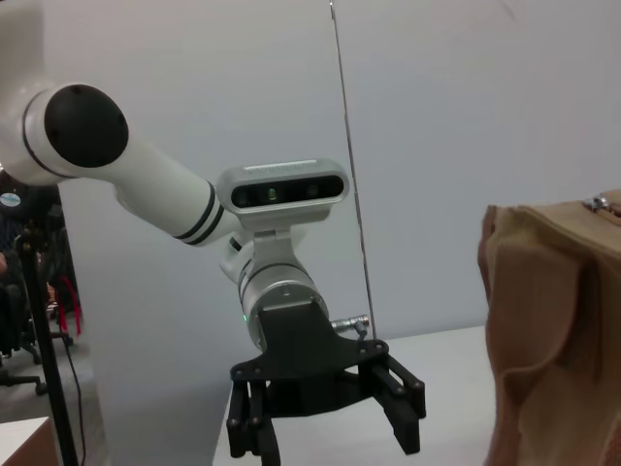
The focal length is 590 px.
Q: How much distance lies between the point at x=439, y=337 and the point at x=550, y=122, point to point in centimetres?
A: 34.0 centimeters.
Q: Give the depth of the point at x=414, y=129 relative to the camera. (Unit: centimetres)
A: 81.5 centimeters.
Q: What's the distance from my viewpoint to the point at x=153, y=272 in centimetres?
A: 81.6 centimeters.
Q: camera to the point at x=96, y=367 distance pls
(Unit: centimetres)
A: 83.2 centimeters.
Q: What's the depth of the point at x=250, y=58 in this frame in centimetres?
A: 78.4 centimeters.
